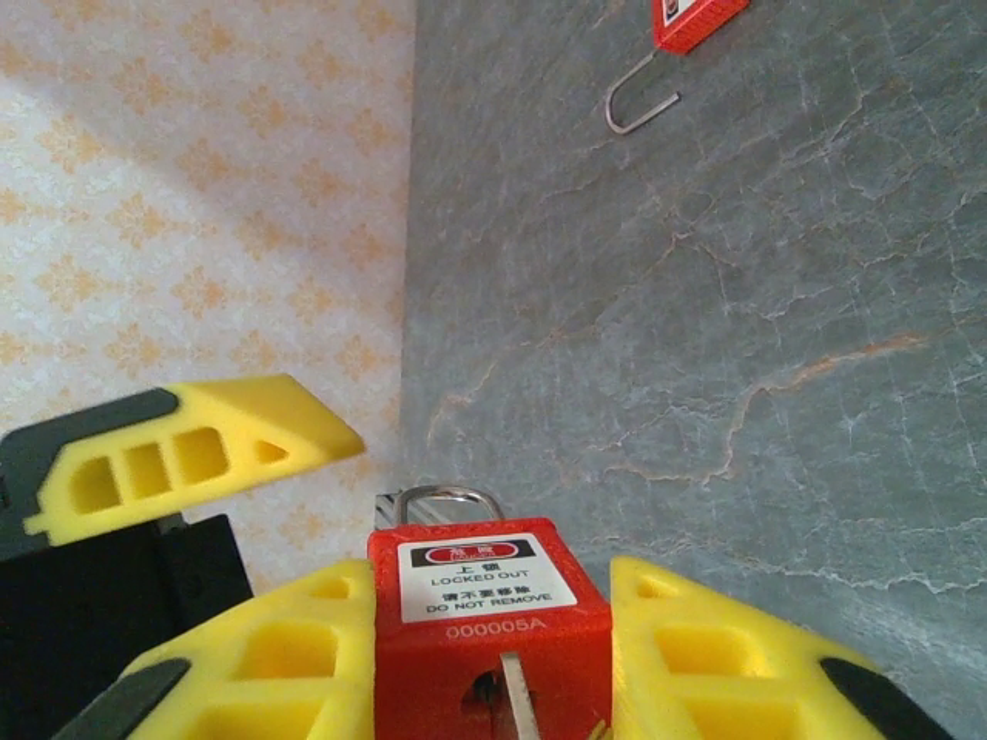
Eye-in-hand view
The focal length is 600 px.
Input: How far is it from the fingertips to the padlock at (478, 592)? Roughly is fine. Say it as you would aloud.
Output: Fourteen millimetres
